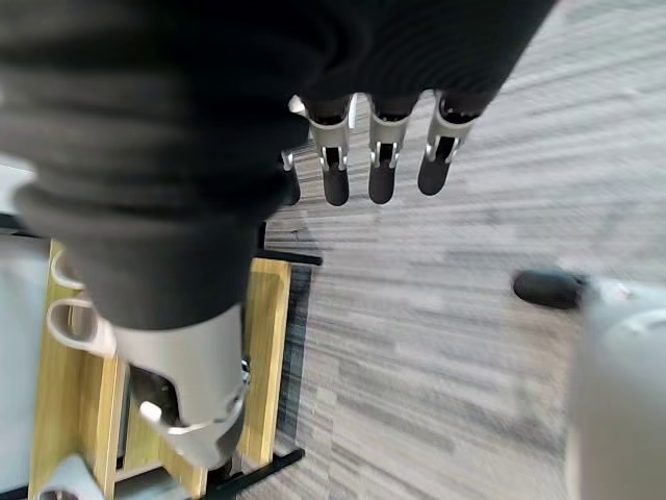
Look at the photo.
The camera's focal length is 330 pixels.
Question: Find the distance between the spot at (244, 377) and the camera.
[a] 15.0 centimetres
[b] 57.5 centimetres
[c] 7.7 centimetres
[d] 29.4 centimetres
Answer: c

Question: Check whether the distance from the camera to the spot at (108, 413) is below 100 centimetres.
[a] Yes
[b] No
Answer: a

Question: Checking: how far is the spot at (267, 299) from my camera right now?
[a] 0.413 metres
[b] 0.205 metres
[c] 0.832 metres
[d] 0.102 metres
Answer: c

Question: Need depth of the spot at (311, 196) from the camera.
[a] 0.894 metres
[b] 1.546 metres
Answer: a

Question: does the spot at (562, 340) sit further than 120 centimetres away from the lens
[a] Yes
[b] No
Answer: b

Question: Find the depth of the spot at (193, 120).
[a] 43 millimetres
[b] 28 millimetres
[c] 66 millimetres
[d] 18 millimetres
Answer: a

